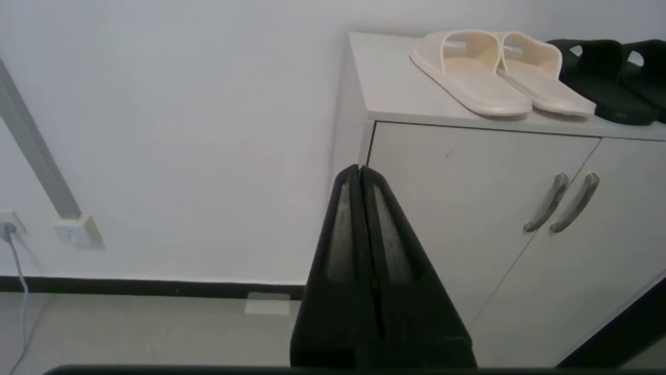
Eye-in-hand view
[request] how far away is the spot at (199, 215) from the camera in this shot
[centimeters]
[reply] It's about 82.6 cm away.
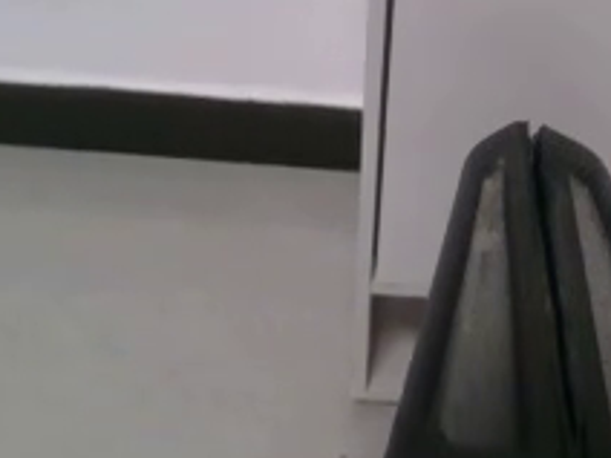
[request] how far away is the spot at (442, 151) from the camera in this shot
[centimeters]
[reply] It's about 55.7 cm away.
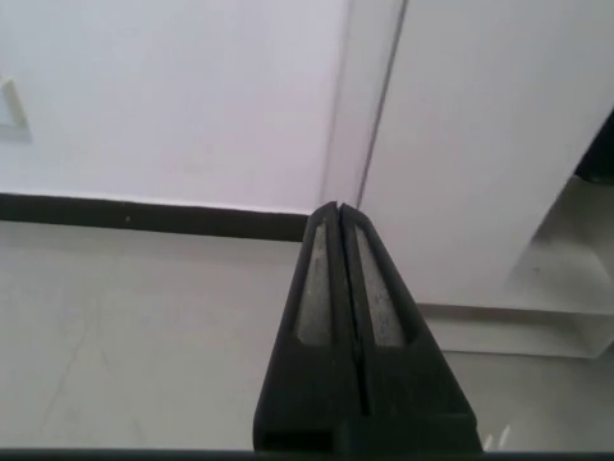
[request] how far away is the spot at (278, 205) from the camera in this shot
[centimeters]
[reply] It's about 88.9 cm away.
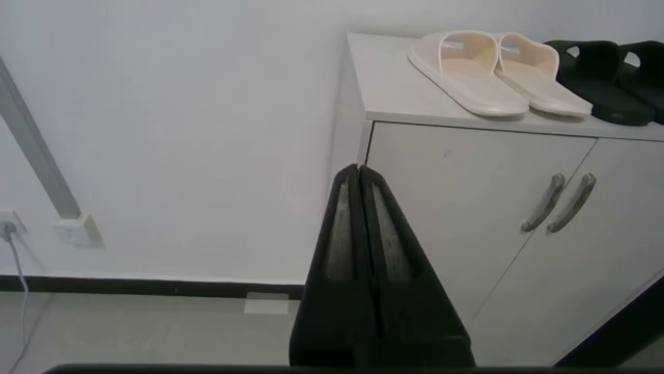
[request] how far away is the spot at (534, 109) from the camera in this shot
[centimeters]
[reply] It's about 39.0 cm away.
